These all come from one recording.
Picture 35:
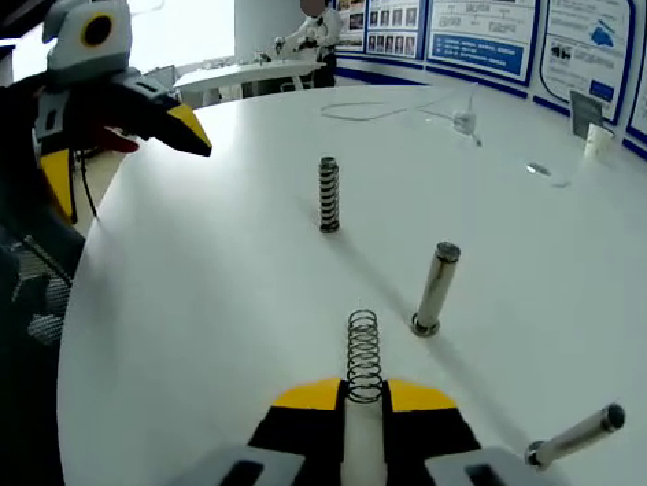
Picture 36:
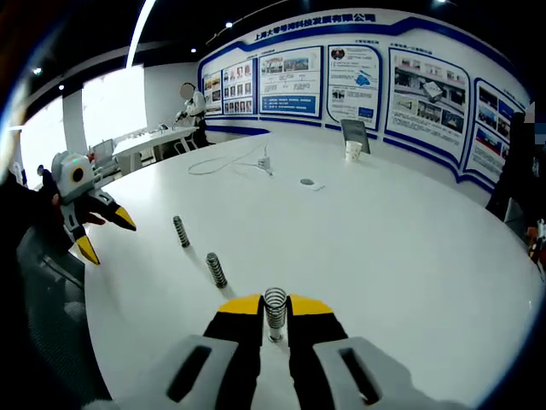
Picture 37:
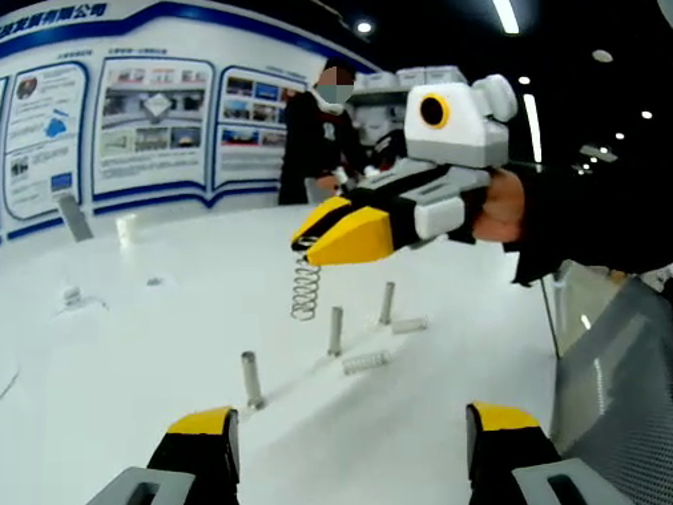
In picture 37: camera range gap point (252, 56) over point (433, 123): 179.8cm
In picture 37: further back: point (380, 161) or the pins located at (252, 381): point (380, 161)
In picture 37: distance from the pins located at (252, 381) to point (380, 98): 306.0cm
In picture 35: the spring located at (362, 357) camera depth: 14.1cm
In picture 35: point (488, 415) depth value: 10.6cm
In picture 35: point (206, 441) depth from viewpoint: 10.5cm
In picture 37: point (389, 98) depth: 260.1cm
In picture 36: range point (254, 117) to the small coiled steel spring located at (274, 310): 321.0cm
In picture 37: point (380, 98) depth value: 266.3cm
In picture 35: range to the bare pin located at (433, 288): 12.8cm
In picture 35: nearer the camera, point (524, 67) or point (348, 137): point (348, 137)
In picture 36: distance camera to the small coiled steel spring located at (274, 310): 11.2cm
